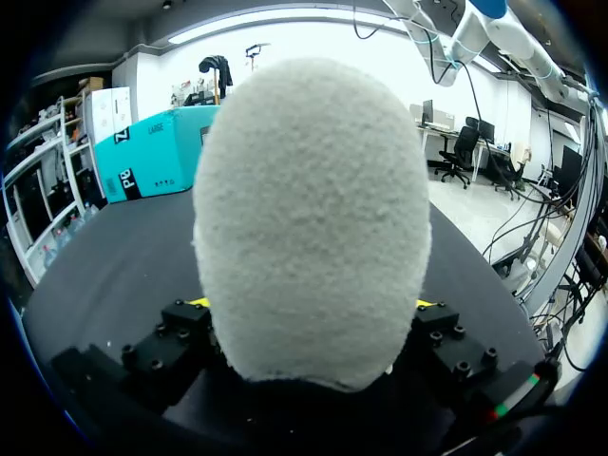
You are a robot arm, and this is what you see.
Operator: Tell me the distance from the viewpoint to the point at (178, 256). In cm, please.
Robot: 16.9 cm
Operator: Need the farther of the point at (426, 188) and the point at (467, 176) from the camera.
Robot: The point at (467, 176)
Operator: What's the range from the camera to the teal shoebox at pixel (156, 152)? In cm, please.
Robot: 27.0 cm
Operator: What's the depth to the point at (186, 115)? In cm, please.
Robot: 28.3 cm
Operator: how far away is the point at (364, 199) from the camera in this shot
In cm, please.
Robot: 4.1 cm
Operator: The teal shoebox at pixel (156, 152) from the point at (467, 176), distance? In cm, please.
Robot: 400.0 cm
